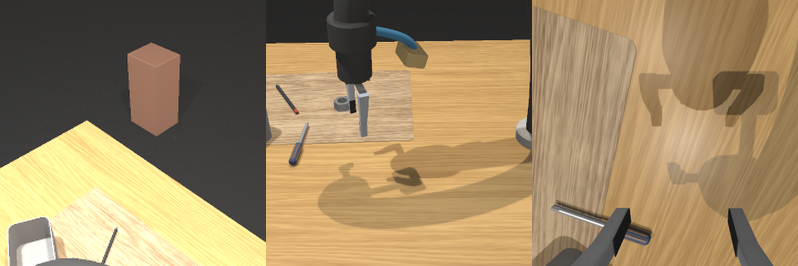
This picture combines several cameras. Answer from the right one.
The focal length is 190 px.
left or right of the jaws: the screwdriver
Reply in plain English.

To line up with the screwdriver, the gripper must shift left.

How far should the end effector advance along its axis to be level with the screwdriver? I need it in meters. Reply in plain English.

The axial distance from the jaws to the screwdriver is 0.088 metres.

My hand camera: how far up or down to the screwdriver from my aim? I need it in meters. Reply in plain English.

In the wrist camera image, the vertical offset of the screwdriver from the gripper's pointing line is 0.104 metres down.

